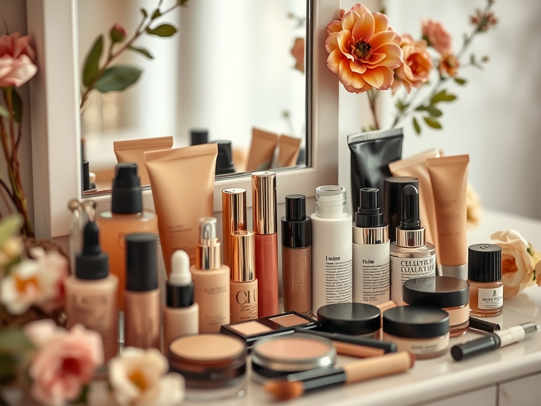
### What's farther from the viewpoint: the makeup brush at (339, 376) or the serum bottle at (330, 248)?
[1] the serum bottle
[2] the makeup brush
1

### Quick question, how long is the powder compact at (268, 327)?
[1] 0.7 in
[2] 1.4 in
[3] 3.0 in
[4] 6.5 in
3

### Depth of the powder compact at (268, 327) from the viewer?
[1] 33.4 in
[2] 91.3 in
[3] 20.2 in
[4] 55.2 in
1

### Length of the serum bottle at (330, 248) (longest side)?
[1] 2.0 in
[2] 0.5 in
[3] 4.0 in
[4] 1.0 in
3

